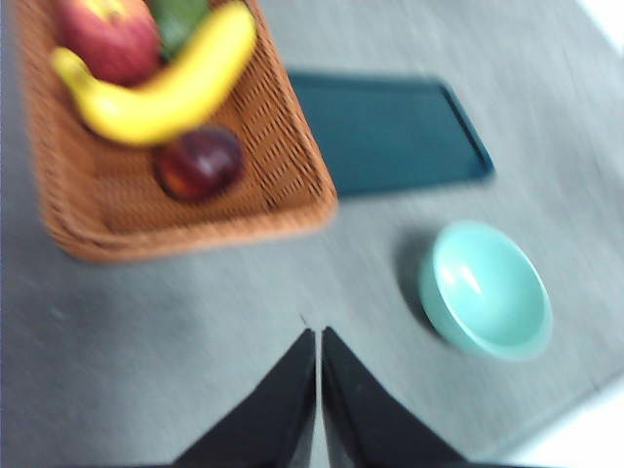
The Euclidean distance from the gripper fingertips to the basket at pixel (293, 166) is 26.0 cm.
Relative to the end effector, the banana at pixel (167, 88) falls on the left.
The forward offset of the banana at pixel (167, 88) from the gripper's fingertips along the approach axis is 25.8 cm.
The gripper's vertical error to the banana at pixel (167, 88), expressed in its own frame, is 5.7 cm up.
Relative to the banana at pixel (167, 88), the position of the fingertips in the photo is lower.
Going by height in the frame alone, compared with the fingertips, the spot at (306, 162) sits higher.
